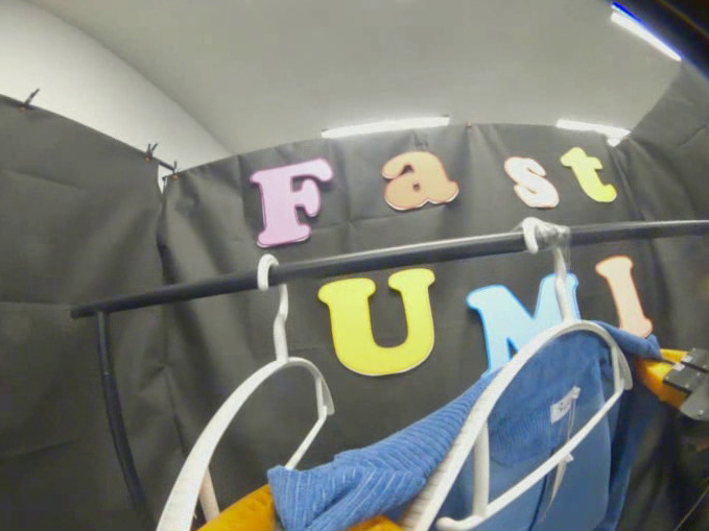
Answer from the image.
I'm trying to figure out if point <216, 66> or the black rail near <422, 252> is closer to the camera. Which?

the black rail near <422, 252>

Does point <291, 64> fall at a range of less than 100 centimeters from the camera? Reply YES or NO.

NO

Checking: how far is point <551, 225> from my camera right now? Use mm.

246 millimeters

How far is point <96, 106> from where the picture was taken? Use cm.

104.7 centimeters

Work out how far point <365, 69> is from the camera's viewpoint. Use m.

1.999 meters

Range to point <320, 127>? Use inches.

104.7 inches

